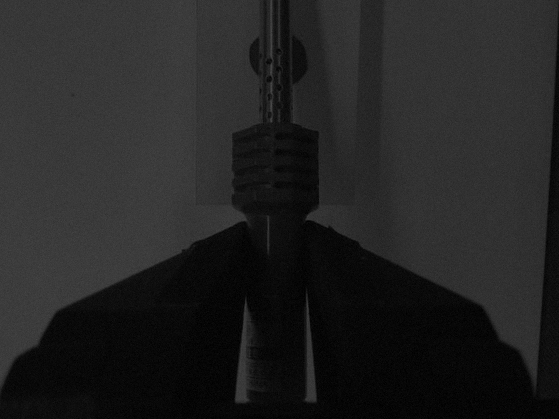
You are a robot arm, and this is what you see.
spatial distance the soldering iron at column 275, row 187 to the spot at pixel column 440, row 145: 10 cm
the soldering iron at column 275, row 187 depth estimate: 15 cm
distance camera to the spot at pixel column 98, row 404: 7 cm
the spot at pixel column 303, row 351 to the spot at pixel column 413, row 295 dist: 7 cm
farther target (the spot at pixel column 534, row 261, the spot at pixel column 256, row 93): the spot at pixel column 534, row 261
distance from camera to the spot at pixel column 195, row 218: 21 cm
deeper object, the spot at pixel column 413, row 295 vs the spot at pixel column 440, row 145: the spot at pixel column 440, row 145
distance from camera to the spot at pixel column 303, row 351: 15 cm
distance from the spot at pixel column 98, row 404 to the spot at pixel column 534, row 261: 21 cm
